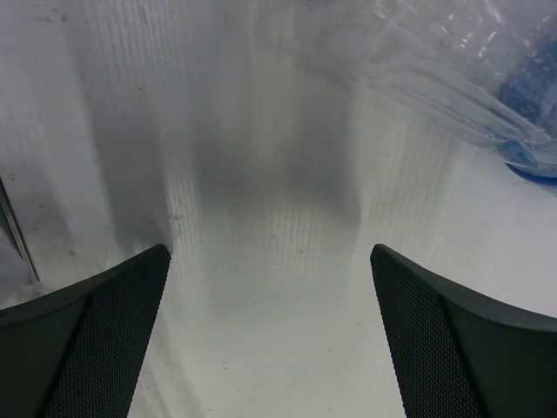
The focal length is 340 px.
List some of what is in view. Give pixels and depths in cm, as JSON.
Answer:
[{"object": "blue label", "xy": [529, 87], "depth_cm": 13.9}]

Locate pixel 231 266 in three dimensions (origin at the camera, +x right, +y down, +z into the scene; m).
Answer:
(-0.025, 0.026, 0.163)

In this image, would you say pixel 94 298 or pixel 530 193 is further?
pixel 530 193

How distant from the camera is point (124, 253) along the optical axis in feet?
0.495

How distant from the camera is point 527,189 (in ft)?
0.560

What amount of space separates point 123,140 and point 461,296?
0.125 m

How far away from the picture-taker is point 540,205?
0.177 meters

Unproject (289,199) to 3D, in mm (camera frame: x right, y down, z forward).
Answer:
(2, -5, 152)

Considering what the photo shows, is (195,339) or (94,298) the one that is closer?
(94,298)

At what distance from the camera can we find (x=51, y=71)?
11.4 centimetres

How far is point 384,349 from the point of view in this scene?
8.31 inches

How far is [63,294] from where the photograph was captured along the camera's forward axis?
0.090m

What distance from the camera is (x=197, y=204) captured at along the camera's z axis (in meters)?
0.145

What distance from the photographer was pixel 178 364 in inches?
7.41

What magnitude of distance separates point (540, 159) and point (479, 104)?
0.040 metres

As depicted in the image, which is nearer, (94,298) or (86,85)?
(94,298)

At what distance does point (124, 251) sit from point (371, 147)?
0.386 ft
